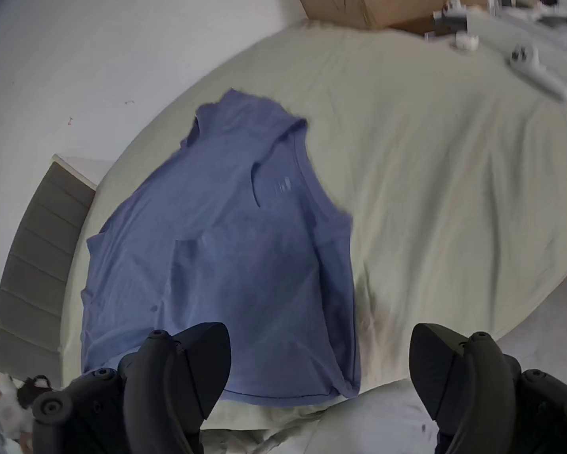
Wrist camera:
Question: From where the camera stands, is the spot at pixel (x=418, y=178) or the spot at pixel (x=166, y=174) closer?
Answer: the spot at pixel (x=418, y=178)

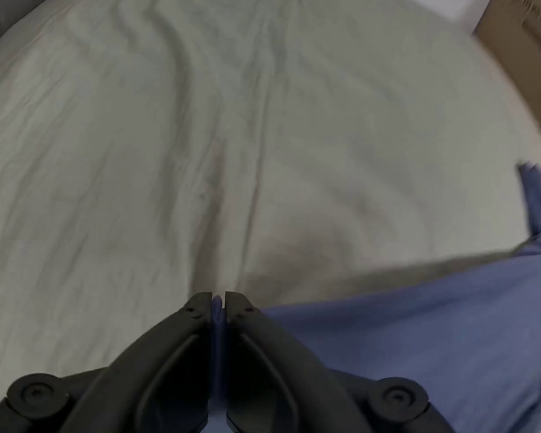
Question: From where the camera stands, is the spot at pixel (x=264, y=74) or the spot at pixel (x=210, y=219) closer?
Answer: the spot at pixel (x=210, y=219)

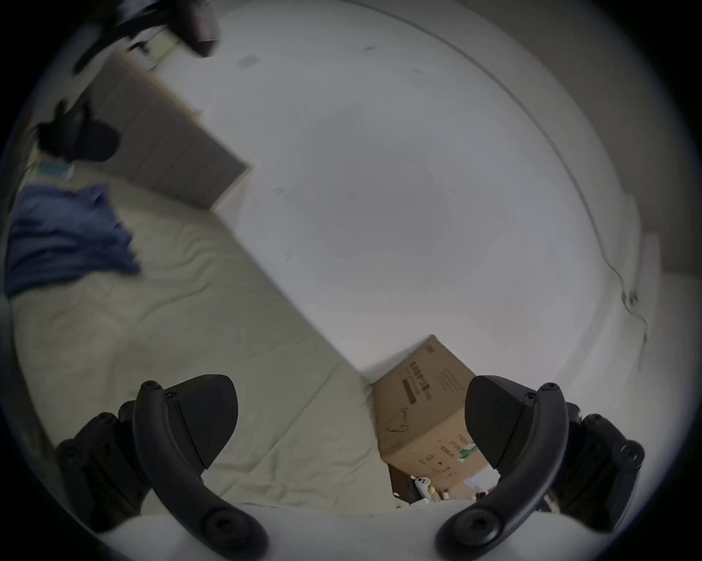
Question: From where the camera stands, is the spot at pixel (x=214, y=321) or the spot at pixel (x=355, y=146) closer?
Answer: the spot at pixel (x=214, y=321)

